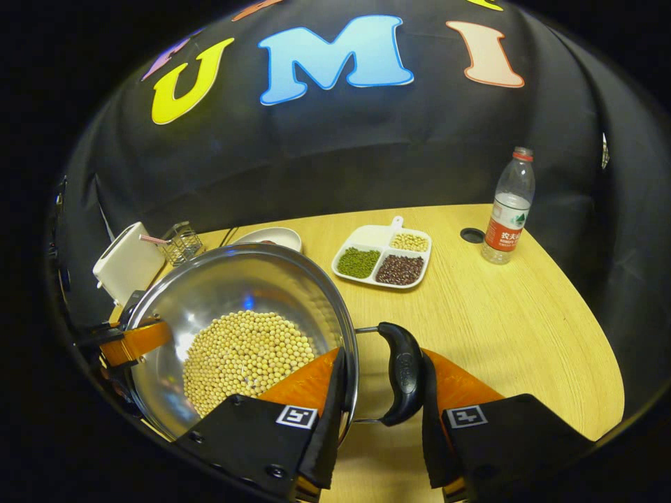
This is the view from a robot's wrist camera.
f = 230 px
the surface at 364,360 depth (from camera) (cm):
25.1
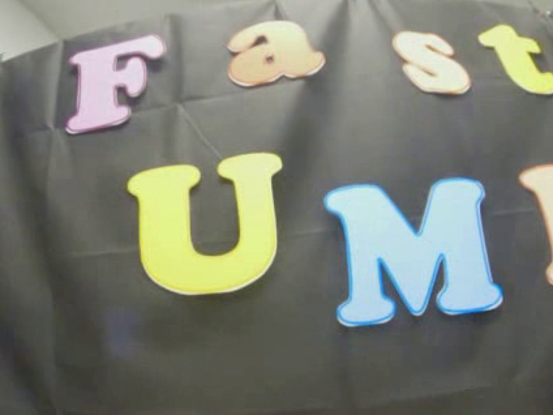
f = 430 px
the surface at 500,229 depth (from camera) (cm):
90.0
